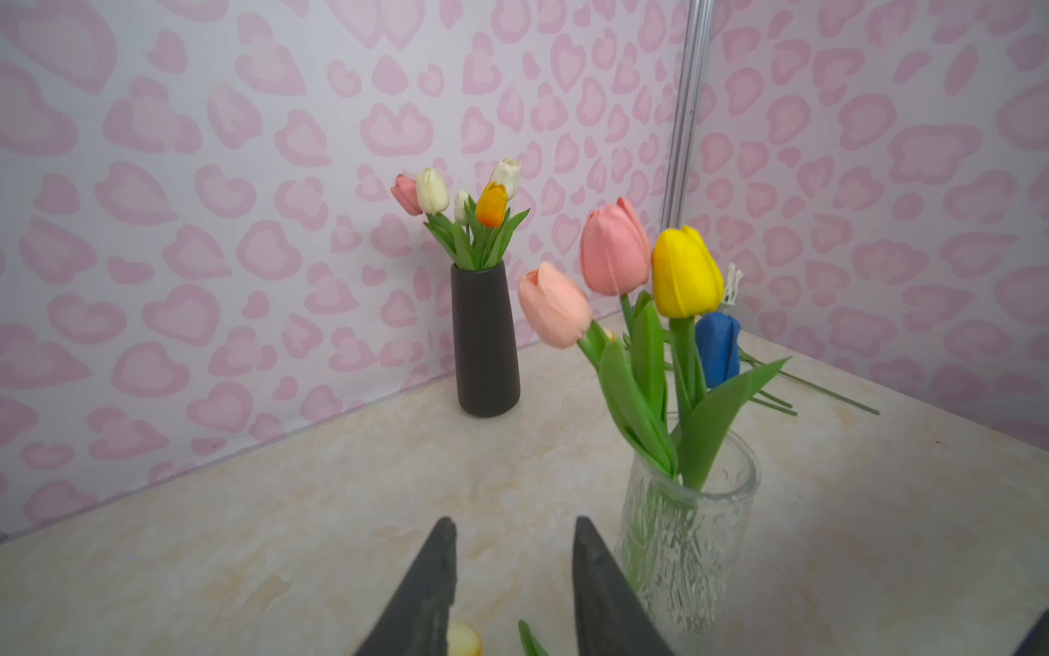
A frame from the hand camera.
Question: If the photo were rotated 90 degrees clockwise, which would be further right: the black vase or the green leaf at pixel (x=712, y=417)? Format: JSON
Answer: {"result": "the black vase"}

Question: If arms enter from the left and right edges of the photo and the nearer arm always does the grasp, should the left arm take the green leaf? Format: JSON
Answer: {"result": "no"}

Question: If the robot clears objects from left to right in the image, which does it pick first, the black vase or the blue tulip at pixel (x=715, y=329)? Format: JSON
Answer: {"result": "the black vase"}

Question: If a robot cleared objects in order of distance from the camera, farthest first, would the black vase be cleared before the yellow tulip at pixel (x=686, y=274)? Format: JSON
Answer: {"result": "yes"}

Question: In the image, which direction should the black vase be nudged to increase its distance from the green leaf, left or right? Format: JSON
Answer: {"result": "left"}

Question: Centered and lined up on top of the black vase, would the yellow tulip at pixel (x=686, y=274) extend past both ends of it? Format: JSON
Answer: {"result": "no"}

